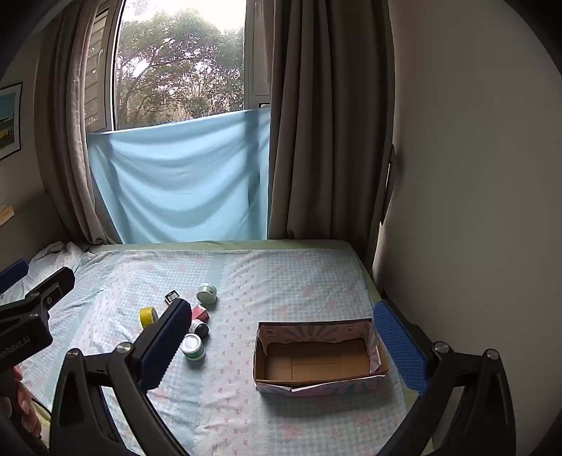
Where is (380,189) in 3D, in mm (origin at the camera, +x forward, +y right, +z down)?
(881, 446, -226)

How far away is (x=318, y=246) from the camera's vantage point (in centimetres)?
100.6

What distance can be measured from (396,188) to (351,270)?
421 mm

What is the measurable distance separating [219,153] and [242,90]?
36.4 centimetres

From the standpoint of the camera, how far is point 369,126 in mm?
782

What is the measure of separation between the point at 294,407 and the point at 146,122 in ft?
4.78

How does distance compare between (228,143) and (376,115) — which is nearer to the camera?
(376,115)

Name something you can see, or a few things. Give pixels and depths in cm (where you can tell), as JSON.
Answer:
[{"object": "plain wall", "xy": [474, 210]}, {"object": "empty open cardboard box", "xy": [309, 332], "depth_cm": 55.4}]

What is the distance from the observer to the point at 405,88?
607 mm

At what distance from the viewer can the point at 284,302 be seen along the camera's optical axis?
0.73 m

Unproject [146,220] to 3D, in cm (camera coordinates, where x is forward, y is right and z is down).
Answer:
(120.1, -87.2, -12.3)

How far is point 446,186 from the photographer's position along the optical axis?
1.716 feet

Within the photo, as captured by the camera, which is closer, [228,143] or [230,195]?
[228,143]

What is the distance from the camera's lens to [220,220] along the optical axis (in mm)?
1241

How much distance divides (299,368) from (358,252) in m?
0.74

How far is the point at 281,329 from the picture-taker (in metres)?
0.55

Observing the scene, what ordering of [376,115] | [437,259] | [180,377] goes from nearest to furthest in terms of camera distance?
[180,377], [437,259], [376,115]

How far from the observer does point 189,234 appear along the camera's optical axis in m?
1.27
